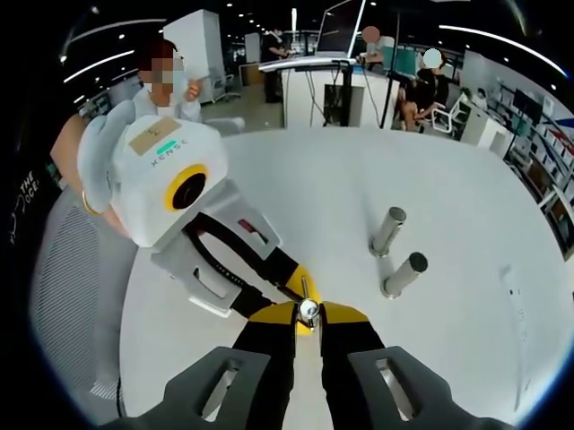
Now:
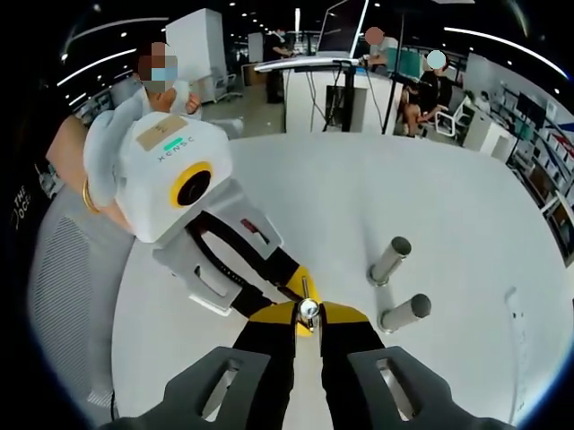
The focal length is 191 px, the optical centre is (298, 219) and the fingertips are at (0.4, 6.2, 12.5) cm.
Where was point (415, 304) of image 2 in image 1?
[413, 260]
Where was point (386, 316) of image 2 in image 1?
[387, 282]
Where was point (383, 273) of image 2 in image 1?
[383, 243]
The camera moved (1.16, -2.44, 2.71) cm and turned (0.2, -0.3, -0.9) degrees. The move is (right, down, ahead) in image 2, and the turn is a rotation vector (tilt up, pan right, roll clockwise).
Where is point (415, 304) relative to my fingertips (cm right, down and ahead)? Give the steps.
Same point in image 1: (413, 260)
Lens distortion: too large to triangulate
Estimated depth ≈ 10.9 cm
Right of the camera ≈ 8.4 cm
Down from the camera ≈ 6.2 cm
From the fingertips = (right, down, depth) − fingertips = (8.4, 6.2, 10.9) − (0.4, 6.2, 12.5) = (8.0, 0.0, -1.6) cm
If I closed now, would that point be between the fingertips? no
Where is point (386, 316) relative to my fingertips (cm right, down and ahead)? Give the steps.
Same point in image 1: (387, 282)
Lens distortion: too large to triangulate
Estimated depth ≈ 14.8 cm
Right of the camera ≈ 8.1 cm
Down from the camera ≈ 9.1 cm
From the fingertips = (right, down, depth) − fingertips = (8.1, 9.1, 14.8) − (0.4, 6.2, 12.5) = (7.7, 2.9, 2.3) cm
If I closed now, would that point be between the fingertips? no
